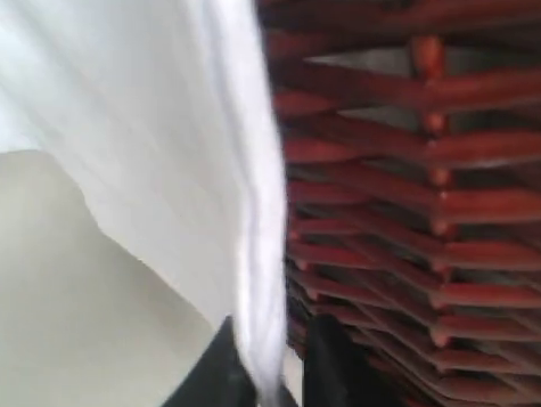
The point at x=416, y=249 or the point at x=317, y=303: which one is nearer the camera?
=> the point at x=416, y=249
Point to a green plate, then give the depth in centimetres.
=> No green plate in view, so I can't say.
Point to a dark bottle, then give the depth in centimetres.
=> I don't see the dark bottle anywhere in the frame.
